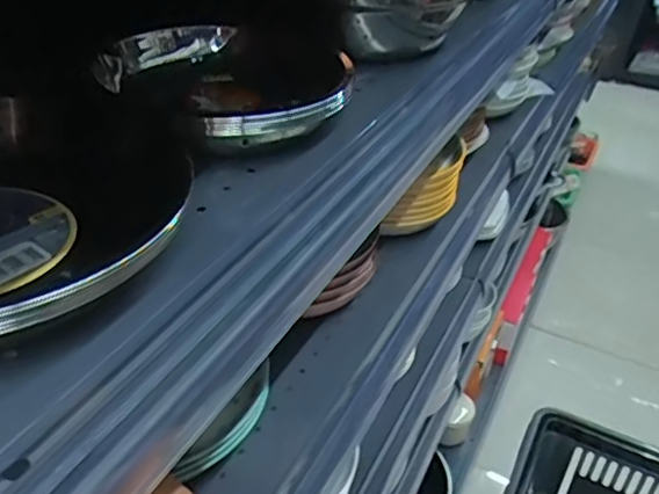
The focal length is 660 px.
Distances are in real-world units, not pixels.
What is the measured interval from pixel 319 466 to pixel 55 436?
375 millimetres

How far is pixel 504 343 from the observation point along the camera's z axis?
61.15 inches

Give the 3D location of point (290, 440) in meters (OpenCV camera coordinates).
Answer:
(-0.032, 0.160, 0.544)

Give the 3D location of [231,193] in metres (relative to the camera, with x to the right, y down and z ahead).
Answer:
(-0.054, -0.030, 0.366)

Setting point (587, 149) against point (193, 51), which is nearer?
point (193, 51)

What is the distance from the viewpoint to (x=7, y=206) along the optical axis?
1.044ft

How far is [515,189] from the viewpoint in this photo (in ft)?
4.14

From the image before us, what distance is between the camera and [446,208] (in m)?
0.76

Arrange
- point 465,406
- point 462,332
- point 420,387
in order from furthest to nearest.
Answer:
point 465,406 > point 462,332 > point 420,387

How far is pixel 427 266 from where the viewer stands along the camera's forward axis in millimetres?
766

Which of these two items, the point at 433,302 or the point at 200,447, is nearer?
the point at 200,447

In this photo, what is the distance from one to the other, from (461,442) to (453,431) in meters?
0.03

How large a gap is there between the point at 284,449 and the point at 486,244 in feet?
2.07

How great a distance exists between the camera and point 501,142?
0.94m

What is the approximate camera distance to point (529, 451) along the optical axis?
806 mm

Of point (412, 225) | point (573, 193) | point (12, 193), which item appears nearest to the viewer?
point (12, 193)

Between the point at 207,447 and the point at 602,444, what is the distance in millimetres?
556

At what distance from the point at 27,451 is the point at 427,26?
45.2 cm

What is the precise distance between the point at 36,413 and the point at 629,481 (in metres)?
0.78

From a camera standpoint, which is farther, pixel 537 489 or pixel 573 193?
pixel 573 193

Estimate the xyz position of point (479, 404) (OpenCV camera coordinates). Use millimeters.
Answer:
(339, 355, 1488)

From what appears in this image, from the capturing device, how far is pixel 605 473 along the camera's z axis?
0.83 m

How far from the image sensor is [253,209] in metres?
0.36
